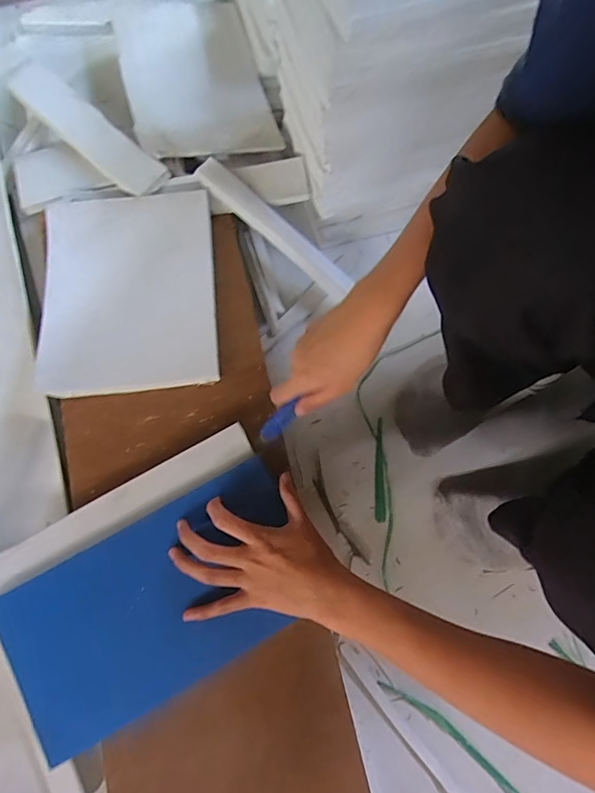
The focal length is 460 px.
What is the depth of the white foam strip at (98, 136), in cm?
54.8
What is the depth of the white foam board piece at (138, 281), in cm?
51.2
